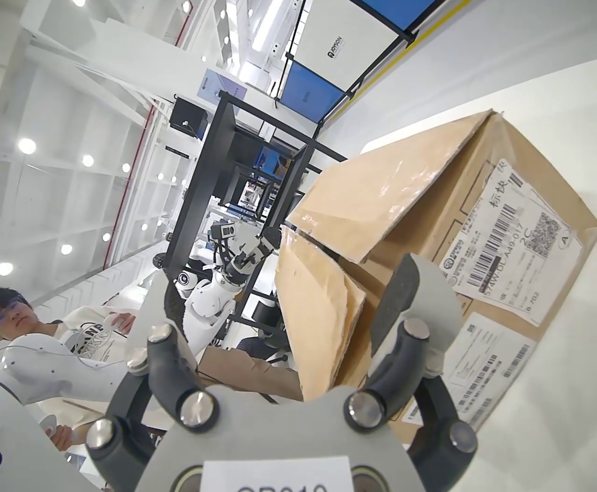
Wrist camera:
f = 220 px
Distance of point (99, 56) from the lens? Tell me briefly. The distance from the camera to point (99, 56) is 119.6 in.
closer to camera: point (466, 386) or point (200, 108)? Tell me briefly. Of point (466, 386) and point (200, 108), the one in front from the camera's view is point (466, 386).
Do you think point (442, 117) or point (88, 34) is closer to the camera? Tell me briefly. The nearer to the camera, of point (442, 117) and point (88, 34), is point (442, 117).
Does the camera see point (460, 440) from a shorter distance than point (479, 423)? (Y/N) Y
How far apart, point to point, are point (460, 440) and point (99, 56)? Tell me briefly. The Euclidean distance from point (460, 440) to point (99, 56) measures 196.8 in.
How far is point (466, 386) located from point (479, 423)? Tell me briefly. The distance separating point (466, 386) and point (479, 423) is roughly 2.3 in.
